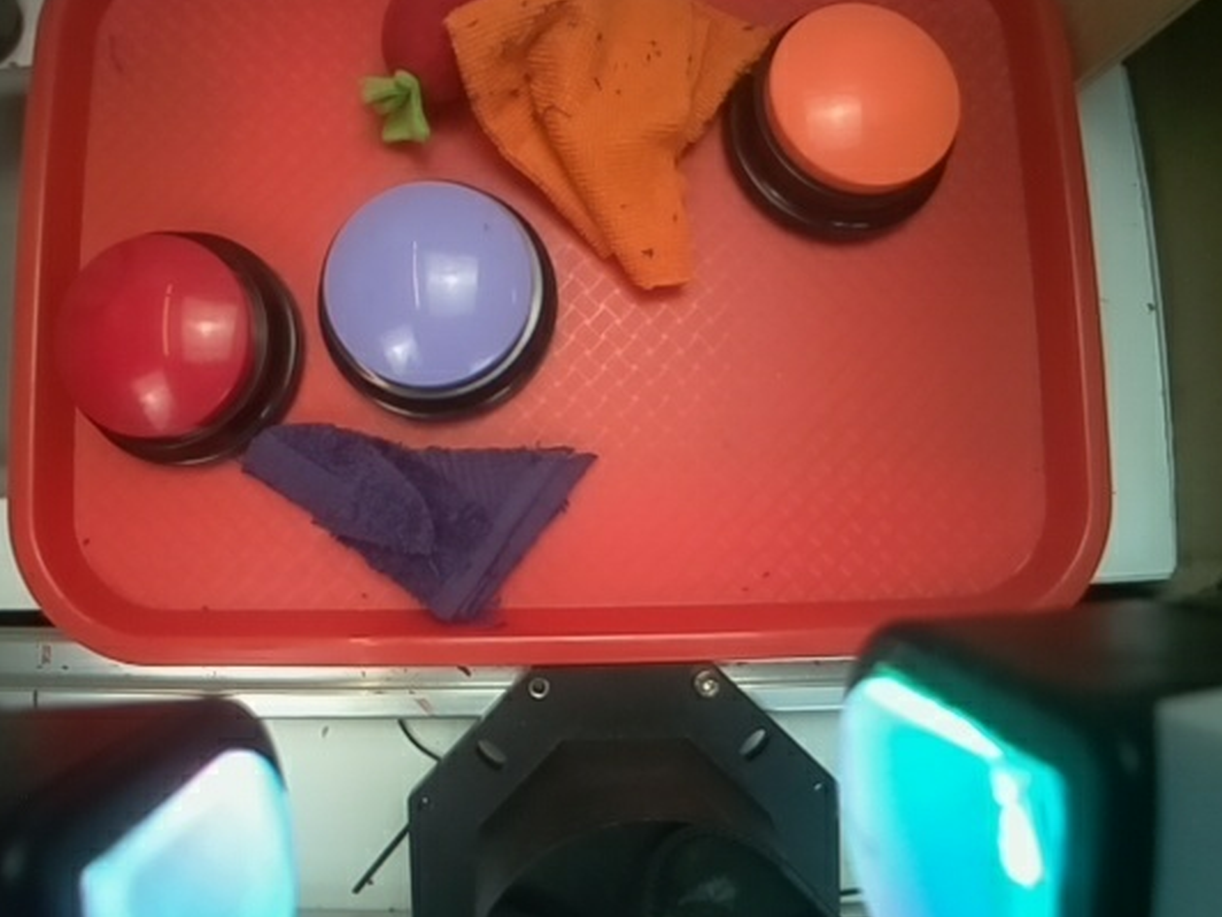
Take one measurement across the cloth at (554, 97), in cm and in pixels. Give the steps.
Real size ≈ 9.0 cm
Endpoints: (455, 64), (692, 144)
Size in pixels = sqrt((692 - 455)^2 + (144 - 64)^2) = 250 px
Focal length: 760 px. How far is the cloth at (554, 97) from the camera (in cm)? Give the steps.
Depth = focal length * real size / size in pixels = 760 * 9.0 / 250 = 27.4 cm
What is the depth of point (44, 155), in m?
0.282
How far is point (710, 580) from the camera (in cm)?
28.7
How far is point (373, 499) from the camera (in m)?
0.272
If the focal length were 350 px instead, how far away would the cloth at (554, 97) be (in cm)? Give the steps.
Depth = focal length * real size / size in pixels = 350 * 9.0 / 250 = 12.6 cm
